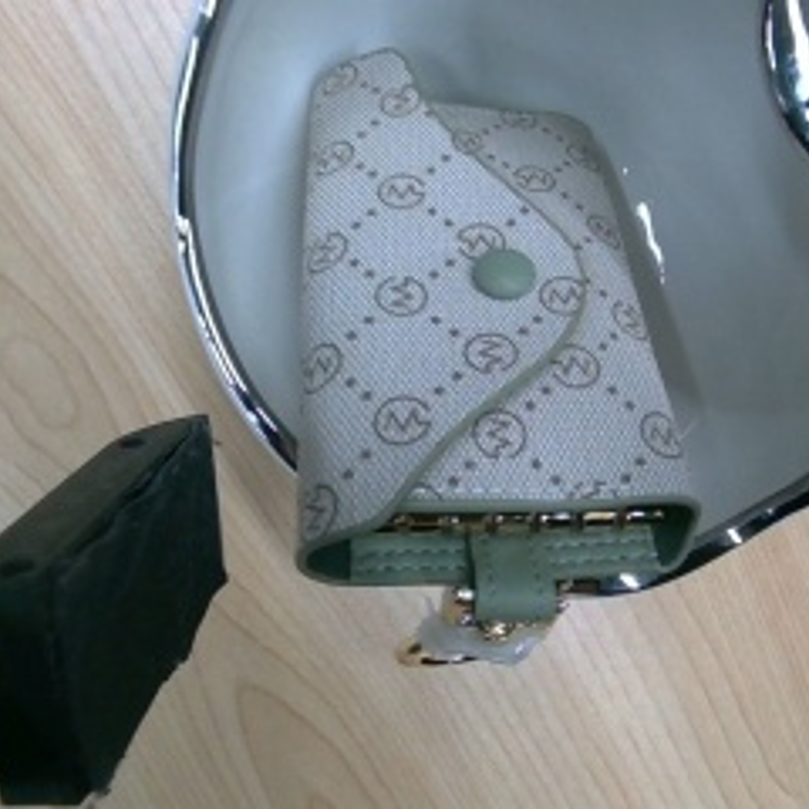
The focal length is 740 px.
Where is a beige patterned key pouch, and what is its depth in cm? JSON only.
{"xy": [493, 480], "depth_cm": 11.0}
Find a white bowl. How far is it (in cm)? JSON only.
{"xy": [773, 109], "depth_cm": 9.8}
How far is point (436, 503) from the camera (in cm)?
10.7
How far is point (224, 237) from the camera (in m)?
0.130
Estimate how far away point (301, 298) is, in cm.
12.8
